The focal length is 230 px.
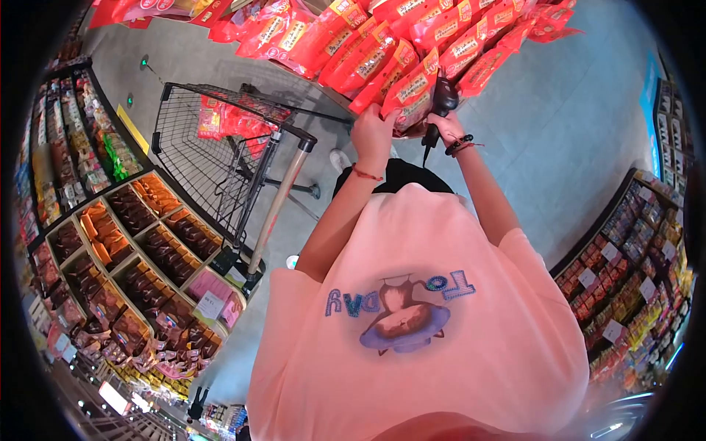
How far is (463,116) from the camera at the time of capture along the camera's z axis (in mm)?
1139

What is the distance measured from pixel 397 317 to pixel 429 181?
0.479 meters

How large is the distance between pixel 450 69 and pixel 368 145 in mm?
247

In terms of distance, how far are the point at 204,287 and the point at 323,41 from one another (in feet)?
4.901

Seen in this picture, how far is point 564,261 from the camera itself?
4.553 ft

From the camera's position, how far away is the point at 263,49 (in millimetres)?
351

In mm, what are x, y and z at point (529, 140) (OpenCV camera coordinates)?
(1149, -536, 1129)

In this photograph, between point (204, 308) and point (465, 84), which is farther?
point (204, 308)

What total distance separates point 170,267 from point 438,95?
5.413 ft

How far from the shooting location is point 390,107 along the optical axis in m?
0.354

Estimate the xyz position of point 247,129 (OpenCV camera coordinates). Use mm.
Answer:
(-475, -390, 831)

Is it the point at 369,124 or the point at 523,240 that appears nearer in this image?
the point at 523,240

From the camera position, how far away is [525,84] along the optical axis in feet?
3.061

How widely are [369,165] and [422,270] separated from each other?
197mm

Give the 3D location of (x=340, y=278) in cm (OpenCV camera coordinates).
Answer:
(-2.0, 6.7, 25.7)

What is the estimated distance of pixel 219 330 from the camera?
1.067 metres

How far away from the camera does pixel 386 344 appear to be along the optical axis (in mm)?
174

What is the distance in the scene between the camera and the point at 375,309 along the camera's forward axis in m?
0.212

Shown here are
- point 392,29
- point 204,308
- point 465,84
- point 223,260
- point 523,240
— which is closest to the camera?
point 523,240

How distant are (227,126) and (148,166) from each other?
5.486 feet

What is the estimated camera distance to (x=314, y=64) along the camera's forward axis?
345mm

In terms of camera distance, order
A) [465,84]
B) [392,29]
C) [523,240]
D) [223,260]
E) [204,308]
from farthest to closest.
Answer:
[223,260] > [204,308] > [465,84] > [392,29] > [523,240]
